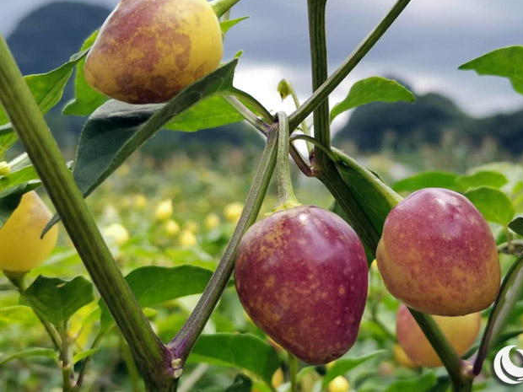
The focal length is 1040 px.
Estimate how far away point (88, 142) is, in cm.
18.1
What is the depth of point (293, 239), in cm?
18.0
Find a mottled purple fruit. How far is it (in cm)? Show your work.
Pixel: (304, 281)
Edges: (282, 212), (329, 362)
Size in the image = √((329 − 282)² + (362 − 212)²) = 157 px
Physical size ≈ 2.7 cm
Distance = focal length × physical size ÷ size in the image = 1040 × 2.7 ÷ 157 = 17.9 cm
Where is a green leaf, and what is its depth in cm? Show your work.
Pixel: (133, 127)
Edges: (72, 168), (236, 61)
Size in the image = √((236 − 72)² + (168 − 61)²) = 196 px
Physical size ≈ 3.4 cm
Distance = focal length × physical size ÷ size in the image = 1040 × 3.4 ÷ 196 = 18.0 cm
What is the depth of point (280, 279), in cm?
17.7
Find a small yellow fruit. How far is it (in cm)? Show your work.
Pixel: (155, 44)
Edges: (91, 86), (209, 5)
Size in the image = √((209 − 91)² + (86 − 5)²) = 143 px
Physical size ≈ 2.5 cm
Distance = focal length × physical size ÷ size in the image = 1040 × 2.5 ÷ 143 = 18.2 cm
